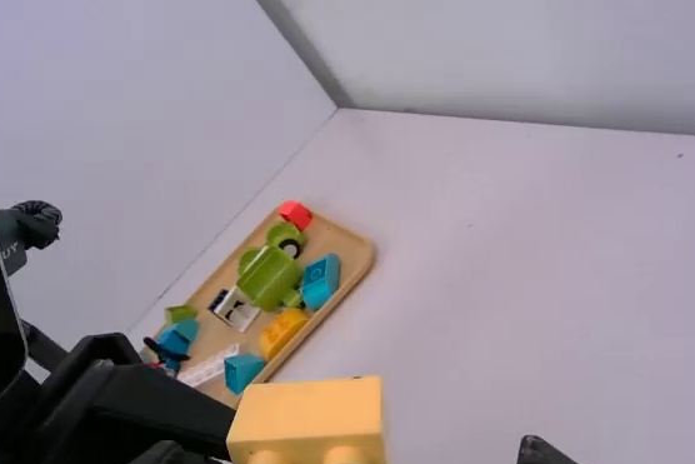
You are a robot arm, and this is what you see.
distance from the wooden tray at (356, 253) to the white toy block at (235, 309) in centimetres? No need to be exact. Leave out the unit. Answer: 16
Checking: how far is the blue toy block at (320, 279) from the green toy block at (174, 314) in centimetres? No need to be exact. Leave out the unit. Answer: 27
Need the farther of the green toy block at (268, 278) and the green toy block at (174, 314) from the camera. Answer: green toy block at (174, 314)
